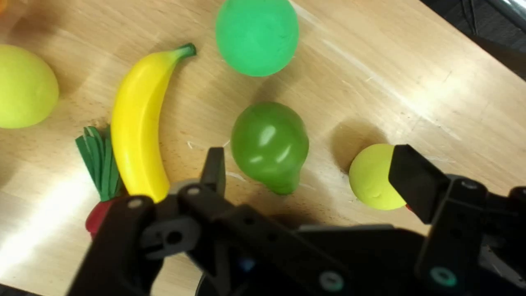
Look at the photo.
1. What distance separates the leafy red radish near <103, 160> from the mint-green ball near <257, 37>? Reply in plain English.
Just about 17.3 cm.
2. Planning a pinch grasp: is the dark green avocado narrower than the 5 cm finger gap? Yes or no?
no
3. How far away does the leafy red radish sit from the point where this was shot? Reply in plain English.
It's 26.6 cm away.
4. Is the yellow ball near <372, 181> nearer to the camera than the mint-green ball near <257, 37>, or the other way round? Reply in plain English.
The mint-green ball.
